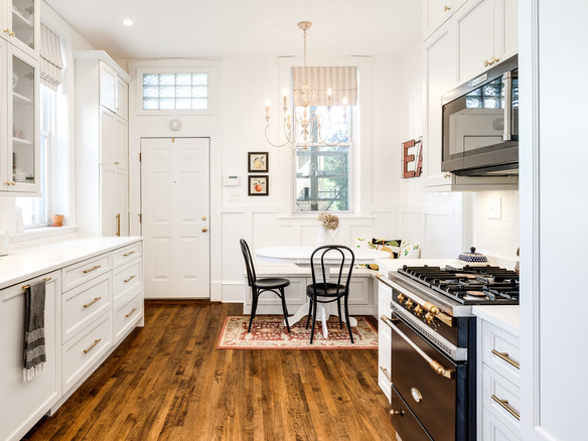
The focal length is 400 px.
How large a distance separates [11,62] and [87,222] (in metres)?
1.97

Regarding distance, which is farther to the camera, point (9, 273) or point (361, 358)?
point (361, 358)

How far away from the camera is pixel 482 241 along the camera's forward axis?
2714 millimetres

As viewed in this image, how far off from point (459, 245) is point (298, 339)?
164 cm

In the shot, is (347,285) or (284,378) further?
(347,285)

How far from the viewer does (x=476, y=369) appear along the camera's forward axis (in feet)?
4.83

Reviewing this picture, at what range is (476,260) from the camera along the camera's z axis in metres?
2.38

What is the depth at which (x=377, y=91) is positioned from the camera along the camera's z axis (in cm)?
518

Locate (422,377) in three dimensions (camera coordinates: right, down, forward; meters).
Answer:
(0.53, 0.66, 1.75)

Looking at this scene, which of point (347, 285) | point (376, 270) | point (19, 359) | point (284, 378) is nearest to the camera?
point (19, 359)

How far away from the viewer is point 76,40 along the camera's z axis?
13.3 feet

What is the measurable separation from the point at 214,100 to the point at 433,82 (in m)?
3.17

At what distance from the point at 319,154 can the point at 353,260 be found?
6.54ft

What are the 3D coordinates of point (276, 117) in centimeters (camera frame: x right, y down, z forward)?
(-23, -131, 510)

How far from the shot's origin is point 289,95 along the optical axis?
510 centimetres

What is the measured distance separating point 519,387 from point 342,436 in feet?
4.04

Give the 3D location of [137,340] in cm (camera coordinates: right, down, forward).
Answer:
(-146, 112, 363)

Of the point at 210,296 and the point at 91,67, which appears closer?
the point at 91,67

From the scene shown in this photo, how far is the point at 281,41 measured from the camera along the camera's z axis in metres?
4.61

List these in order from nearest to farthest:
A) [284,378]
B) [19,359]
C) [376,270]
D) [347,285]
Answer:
[19,359]
[284,378]
[347,285]
[376,270]

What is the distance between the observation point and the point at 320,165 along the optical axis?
5242mm

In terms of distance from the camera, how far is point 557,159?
942mm

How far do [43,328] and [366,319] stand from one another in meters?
3.22
